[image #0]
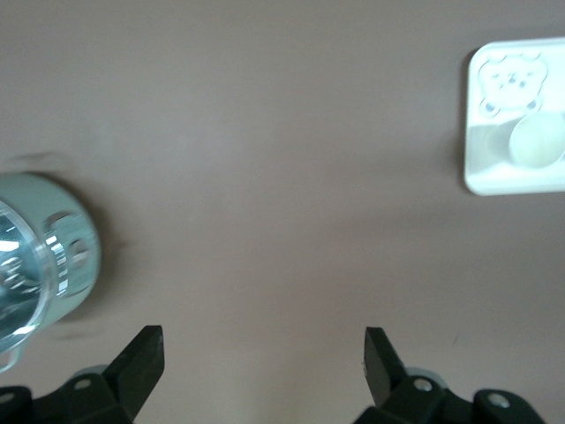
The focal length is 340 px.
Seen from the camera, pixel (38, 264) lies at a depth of 441 millimetres.
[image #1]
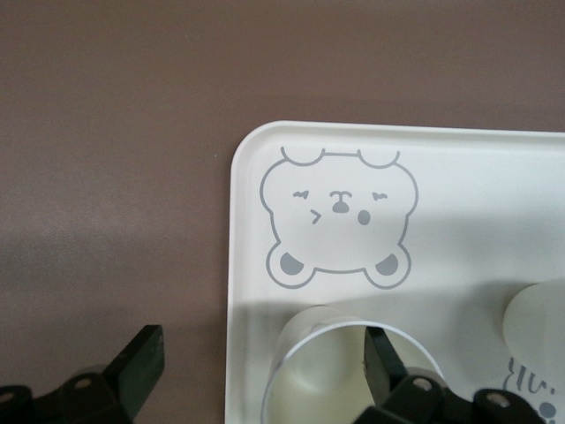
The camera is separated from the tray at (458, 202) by 227 millimetres.
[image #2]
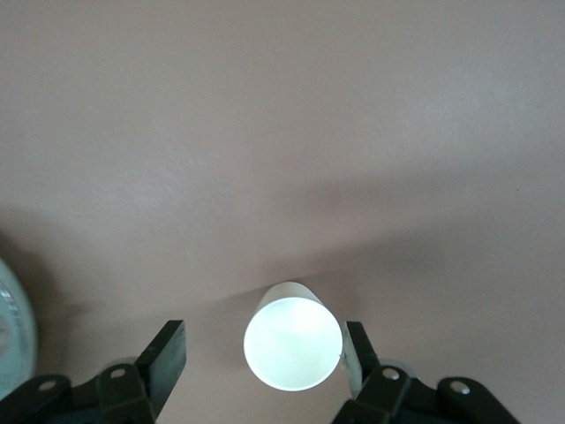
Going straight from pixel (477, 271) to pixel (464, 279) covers 16 millimetres.
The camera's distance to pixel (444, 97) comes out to 338 millimetres.
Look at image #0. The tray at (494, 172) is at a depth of 531 millimetres.
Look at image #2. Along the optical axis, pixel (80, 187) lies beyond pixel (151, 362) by 212 millimetres.
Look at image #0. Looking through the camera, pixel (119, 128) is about 538 millimetres away.
